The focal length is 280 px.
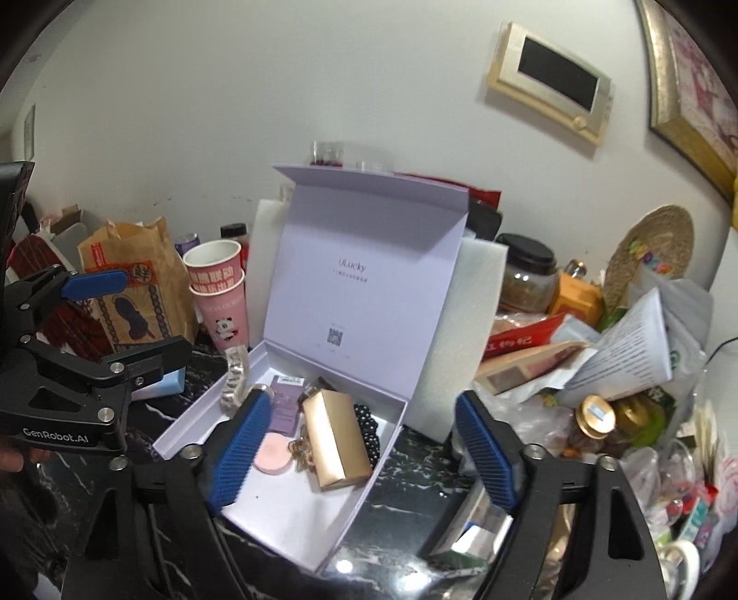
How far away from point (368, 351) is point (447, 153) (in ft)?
1.206

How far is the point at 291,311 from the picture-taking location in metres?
0.374

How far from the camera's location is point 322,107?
421mm

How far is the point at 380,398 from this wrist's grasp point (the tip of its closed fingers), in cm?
22.8

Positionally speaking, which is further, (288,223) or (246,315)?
(246,315)

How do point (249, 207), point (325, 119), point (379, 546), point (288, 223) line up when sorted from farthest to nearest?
point (249, 207)
point (325, 119)
point (288, 223)
point (379, 546)

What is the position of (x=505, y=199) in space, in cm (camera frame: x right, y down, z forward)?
(26.0, -21.3, 44.5)

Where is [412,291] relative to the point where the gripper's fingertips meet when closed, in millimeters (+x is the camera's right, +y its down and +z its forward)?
(52, -63, 180)

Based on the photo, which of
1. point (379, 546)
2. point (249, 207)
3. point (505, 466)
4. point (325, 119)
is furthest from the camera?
point (249, 207)

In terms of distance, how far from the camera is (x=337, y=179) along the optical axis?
0.296 meters

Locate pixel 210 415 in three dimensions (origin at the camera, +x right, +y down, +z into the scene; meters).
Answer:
(-0.203, 0.132, 0.320)

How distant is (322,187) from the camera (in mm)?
336

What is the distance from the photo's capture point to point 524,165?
1.313ft

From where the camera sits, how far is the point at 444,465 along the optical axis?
31.8 centimetres

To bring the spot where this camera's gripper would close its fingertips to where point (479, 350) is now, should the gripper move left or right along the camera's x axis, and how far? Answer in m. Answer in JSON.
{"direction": "right", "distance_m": 0.120}

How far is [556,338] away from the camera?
368 mm

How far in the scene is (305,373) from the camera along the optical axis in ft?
1.282

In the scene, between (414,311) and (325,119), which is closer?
(414,311)

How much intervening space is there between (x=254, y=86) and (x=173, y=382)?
1.877 feet

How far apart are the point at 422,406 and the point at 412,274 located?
6.29 inches

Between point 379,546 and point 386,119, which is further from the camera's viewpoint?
point 386,119

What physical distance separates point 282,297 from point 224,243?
0.453 ft

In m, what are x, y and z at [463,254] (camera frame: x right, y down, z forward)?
(0.105, -0.064, 0.282)

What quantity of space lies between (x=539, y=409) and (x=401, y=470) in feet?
0.590

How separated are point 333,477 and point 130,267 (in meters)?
0.382

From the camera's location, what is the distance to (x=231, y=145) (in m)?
0.490

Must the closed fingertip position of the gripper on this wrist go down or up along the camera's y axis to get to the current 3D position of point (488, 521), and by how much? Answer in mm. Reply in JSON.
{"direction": "down", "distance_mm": 155}
